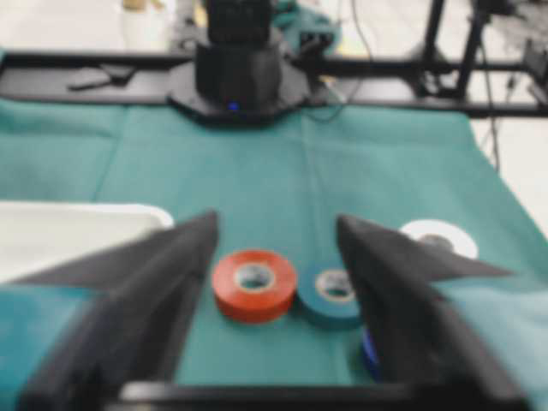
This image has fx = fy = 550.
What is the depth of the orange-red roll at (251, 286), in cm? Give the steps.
Real size ≈ 7.1 cm
Edges: (212, 286), (295, 286)
Apparent size = 295 − 212 = 83 px
Depth = focal length × real size ÷ apparent size = 550 × 7.1 ÷ 83 = 47.0 cm
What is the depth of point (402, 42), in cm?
314.0
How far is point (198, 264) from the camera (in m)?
0.156
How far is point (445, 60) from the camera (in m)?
0.958
